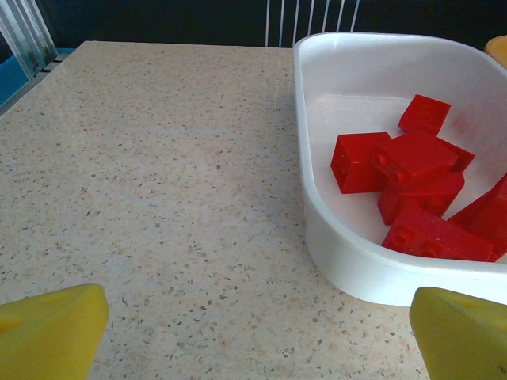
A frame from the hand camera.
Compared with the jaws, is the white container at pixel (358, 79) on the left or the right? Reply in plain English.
To center on the white container at pixel (358, 79), the arm must translate right.
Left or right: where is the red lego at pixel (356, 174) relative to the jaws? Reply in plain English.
The red lego at pixel (356, 174) lies to the gripper's right.
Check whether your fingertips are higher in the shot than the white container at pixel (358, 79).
No.
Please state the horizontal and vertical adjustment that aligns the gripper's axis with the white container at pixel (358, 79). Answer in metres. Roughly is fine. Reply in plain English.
To center the white container at pixel (358, 79) on the tool axis, the gripper moves 0.10 metres to the right and 0.03 metres up.
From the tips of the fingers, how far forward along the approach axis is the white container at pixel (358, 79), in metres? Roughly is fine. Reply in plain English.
The fingertips would draw level with the white container at pixel (358, 79) after a forward move of 0.25 metres.
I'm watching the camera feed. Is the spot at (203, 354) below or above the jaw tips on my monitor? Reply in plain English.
The spot at (203, 354) appears below the jaw tips in the frame.
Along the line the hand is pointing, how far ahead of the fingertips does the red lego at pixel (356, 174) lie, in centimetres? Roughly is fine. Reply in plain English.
Looking down the gripper's axis, the fingertips are behind the red lego at pixel (356, 174) by 13 centimetres.
